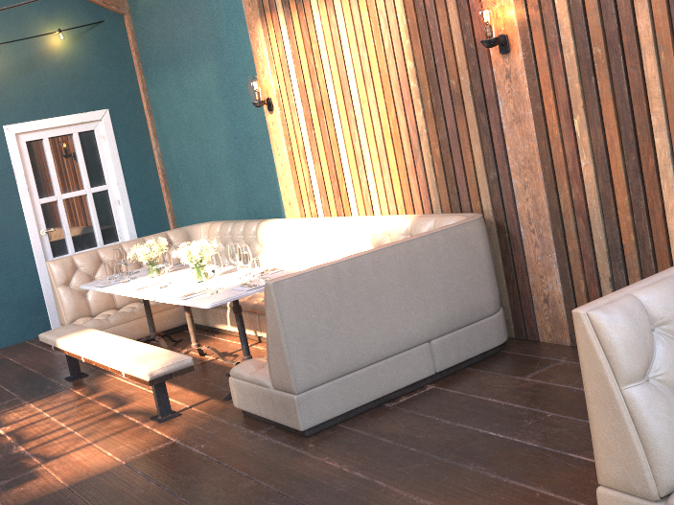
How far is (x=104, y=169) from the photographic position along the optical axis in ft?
30.2

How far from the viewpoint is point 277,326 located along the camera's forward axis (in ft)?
14.4

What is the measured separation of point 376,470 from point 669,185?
6.75 feet

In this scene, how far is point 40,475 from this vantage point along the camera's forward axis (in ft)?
15.5

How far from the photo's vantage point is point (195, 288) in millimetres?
5751

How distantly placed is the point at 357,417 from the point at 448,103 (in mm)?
2124

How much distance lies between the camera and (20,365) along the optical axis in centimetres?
763

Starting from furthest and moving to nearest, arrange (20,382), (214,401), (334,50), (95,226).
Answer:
(95,226) > (20,382) > (334,50) > (214,401)

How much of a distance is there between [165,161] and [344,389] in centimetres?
550

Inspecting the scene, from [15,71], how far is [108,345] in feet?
13.6

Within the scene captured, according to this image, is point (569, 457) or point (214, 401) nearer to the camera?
point (569, 457)

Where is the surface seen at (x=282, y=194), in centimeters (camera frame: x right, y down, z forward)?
(-48, -52, 746)

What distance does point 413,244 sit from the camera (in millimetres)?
4875

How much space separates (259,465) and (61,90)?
235 inches

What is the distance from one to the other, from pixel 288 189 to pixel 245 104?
0.95m

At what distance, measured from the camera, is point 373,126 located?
6.18 metres

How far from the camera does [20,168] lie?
8.68 metres

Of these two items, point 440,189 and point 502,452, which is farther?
point 440,189

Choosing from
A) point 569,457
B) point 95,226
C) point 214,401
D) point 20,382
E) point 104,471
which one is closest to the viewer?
point 569,457

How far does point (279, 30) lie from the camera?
22.4 ft

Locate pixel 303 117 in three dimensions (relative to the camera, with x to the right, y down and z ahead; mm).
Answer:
(-273, -1100, 6864)

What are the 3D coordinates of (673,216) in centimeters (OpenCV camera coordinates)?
(172, -19, 436)

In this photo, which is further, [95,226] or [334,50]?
[95,226]
